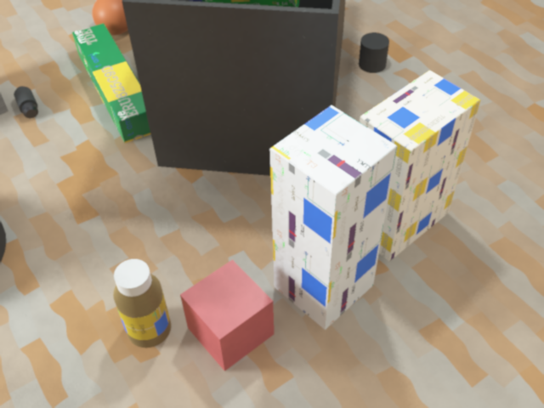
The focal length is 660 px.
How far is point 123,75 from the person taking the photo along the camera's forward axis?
2.714 feet

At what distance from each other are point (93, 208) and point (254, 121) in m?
0.21

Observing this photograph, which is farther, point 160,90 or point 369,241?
point 160,90

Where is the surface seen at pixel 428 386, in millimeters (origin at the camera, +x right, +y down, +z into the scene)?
(141, 163, 589)

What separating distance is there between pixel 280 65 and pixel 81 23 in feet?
1.50

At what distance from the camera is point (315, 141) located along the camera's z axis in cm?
51.5

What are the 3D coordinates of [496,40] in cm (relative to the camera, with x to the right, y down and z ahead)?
(31.5, -22.9, 92.1)

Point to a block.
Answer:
[229,314]

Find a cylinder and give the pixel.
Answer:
(373, 52)

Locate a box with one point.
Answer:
(113, 81)

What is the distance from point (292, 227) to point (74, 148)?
362 millimetres

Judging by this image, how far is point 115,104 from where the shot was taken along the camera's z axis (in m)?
0.79

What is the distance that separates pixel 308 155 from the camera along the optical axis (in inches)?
19.89

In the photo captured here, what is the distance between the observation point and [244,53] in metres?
0.63

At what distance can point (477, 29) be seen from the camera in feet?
3.08

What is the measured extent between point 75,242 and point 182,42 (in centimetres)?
24.3

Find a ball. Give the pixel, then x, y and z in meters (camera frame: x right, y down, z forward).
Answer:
(110, 15), at (-0.222, -0.259, 0.905)

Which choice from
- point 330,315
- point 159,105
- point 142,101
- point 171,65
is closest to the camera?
point 330,315

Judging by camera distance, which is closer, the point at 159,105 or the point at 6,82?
the point at 159,105

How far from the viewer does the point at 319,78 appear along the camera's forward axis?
0.65 m

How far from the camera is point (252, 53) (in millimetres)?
632
